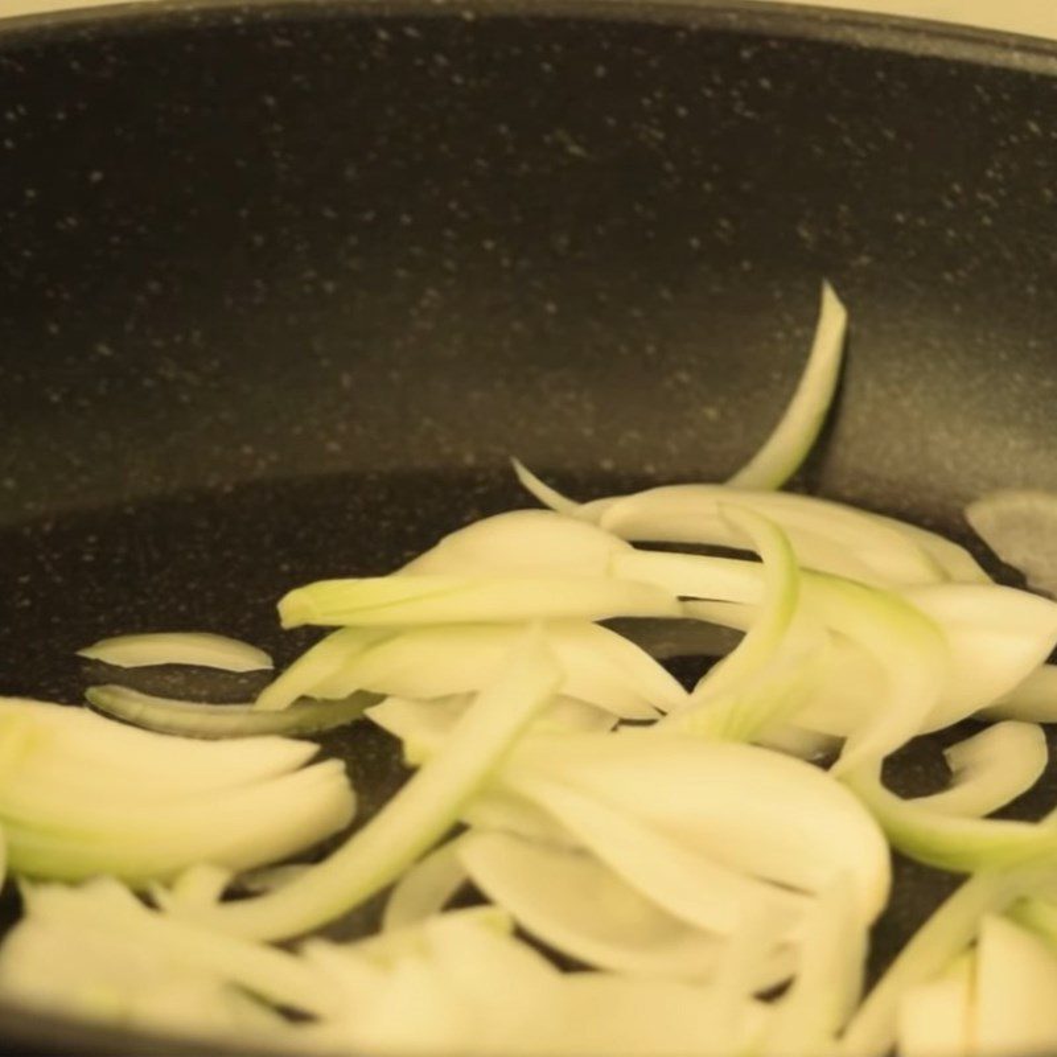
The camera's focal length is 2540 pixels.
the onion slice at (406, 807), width The width across the onion slice at (406, 807) works out to 8 mm.
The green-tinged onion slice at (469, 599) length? At its longest, the green-tinged onion slice at (469, 599) measures roughly 59 mm.
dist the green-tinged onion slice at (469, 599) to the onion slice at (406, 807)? The distance separating the green-tinged onion slice at (469, 599) and the onion slice at (406, 807) is roughly 45 mm.
